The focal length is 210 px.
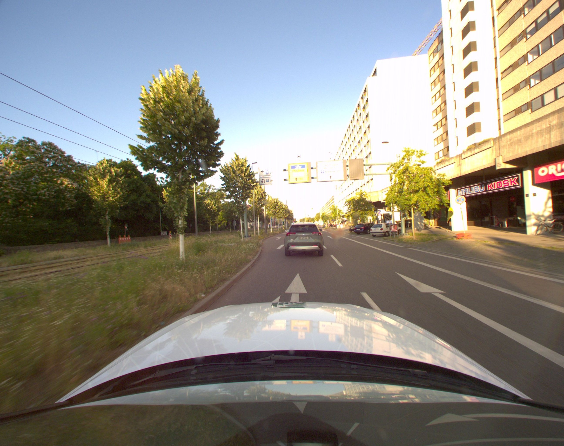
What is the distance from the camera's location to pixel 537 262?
23.2 ft

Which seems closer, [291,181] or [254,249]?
[254,249]

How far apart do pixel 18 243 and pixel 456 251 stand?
38071mm

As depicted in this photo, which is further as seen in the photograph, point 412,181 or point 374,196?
point 374,196

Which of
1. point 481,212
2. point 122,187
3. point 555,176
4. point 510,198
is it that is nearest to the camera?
point 555,176

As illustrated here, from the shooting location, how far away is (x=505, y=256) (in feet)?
27.6

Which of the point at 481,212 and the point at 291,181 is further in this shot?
the point at 481,212

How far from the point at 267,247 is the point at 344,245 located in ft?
18.0

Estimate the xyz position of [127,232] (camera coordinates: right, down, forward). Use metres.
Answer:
(-25.87, 1.80, 34.51)

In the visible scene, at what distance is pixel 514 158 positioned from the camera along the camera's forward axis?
42.8 feet

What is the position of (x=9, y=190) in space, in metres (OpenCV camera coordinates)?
(-25.94, -2.91, 19.82)

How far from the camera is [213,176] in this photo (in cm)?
828

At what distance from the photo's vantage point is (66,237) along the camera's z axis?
86.5ft

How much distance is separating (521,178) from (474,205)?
51.1 feet

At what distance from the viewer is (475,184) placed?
18184 mm

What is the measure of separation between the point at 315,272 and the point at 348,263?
80.8 inches

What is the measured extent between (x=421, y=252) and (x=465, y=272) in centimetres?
469

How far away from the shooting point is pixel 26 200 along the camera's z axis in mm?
22794

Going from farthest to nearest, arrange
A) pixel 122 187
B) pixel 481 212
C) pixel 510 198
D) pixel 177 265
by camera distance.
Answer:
pixel 481 212, pixel 510 198, pixel 122 187, pixel 177 265

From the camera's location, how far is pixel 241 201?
1778cm

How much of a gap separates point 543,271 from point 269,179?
58.3 feet

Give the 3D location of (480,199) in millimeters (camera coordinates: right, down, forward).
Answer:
(22419, -2546, 24291)

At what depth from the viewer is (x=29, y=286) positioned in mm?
4734
